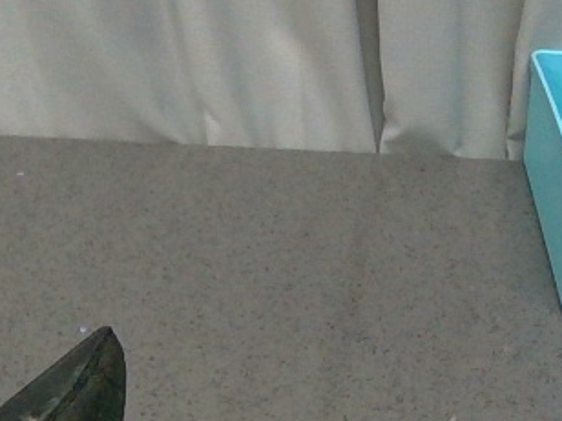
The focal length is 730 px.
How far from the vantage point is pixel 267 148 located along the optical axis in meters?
0.687

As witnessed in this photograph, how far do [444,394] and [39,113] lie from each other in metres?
0.464

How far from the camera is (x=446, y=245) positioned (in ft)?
1.829

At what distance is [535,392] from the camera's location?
0.430 meters

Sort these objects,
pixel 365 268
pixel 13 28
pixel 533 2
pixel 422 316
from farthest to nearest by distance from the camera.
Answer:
1. pixel 13 28
2. pixel 533 2
3. pixel 365 268
4. pixel 422 316

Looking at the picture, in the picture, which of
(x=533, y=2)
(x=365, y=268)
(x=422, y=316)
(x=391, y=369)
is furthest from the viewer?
(x=533, y=2)

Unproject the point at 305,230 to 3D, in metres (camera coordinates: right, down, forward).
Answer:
(0.021, 0.016, 0.580)

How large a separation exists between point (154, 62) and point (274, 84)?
0.353 ft

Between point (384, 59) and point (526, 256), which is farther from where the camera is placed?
point (384, 59)

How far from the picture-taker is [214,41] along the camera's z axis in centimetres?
63.6

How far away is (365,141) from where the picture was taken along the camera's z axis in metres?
0.664

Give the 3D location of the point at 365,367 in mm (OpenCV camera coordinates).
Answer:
(54, 99, 455)

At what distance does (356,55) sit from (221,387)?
0.309 metres

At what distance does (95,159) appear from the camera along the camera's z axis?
67.7 centimetres

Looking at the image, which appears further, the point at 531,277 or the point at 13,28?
the point at 13,28

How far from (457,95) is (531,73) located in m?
0.067

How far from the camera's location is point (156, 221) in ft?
1.953

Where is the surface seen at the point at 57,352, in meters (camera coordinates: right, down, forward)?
(-0.140, 0.090, 0.476)

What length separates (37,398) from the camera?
0.274ft

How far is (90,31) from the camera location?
25.06 inches

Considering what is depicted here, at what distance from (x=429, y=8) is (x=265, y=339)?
293 mm

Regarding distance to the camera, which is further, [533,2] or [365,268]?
[533,2]

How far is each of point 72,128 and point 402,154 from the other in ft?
1.015
